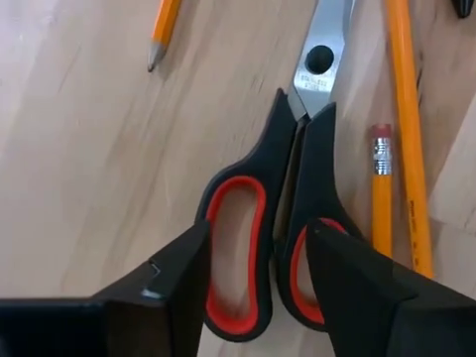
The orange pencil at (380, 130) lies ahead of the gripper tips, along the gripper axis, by 3.4 cm.
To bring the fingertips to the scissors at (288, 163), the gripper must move 1.1 cm to the right, 1.7 cm up and 3.0 cm forward.
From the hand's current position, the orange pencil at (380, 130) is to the right.
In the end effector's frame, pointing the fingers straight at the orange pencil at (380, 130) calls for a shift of 4.9 cm to the right and 3.0 cm up.
